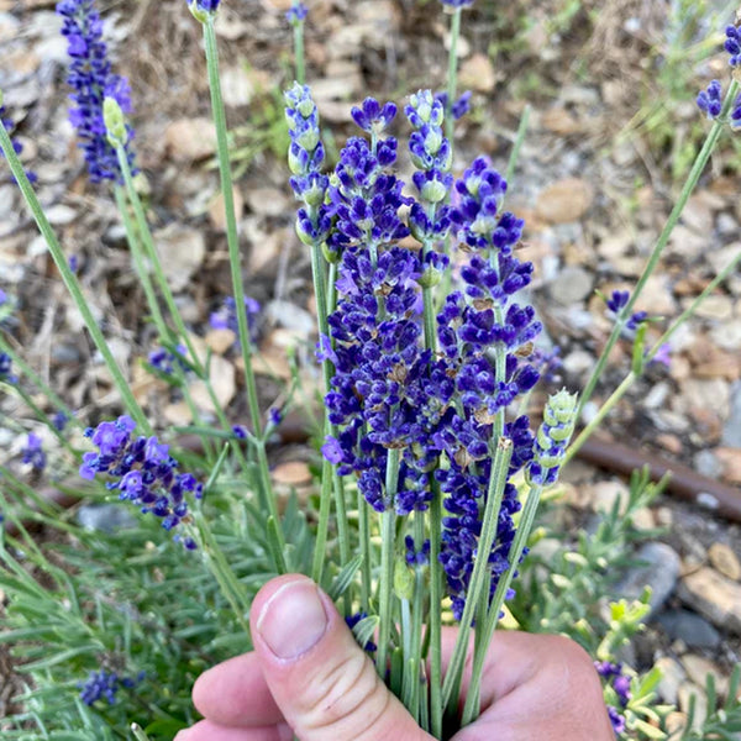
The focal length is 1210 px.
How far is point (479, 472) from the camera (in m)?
0.315
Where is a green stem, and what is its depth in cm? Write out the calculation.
Location: (236, 259)
Edges: (206, 19), (280, 545)
Size in pixels = sqrt((280 - 206)^2 + (545 - 19)^2) = 531 px
Physical size ≈ 14.7 cm
Distance from the camera = focal length * physical size / size in pixels = 1210 * 14.7 / 531 = 33.5 cm
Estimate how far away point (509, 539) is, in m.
0.325
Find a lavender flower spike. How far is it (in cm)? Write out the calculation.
Location: (553, 437)
Edges: (540, 484), (566, 390)
Size in pixels = sqrt((566 - 540)^2 + (484 - 390)^2) = 98 px
Physical size ≈ 2.4 cm
Distance from the camera = focal length * physical size / size in pixels = 1210 * 2.4 / 98 = 29.6 cm
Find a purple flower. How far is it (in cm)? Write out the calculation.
Location: (141, 472)
Edges: (89, 427), (194, 544)
Size in pixels = sqrt((194 - 89)^2 + (544 - 427)^2) = 157 px
Physical size ≈ 4.4 cm
Distance from the camera = focal length * physical size / size in pixels = 1210 * 4.4 / 157 = 33.9 cm
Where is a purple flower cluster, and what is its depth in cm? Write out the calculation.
Location: (395, 347)
Edges: (410, 103), (458, 618)
Size in pixels = sqrt((458 - 410)^2 + (618 - 103)^2) = 517 px
Physical size ≈ 12.6 cm
Distance from the camera = focal length * physical size / size in pixels = 1210 * 12.6 / 517 = 29.5 cm
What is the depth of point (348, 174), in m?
0.288
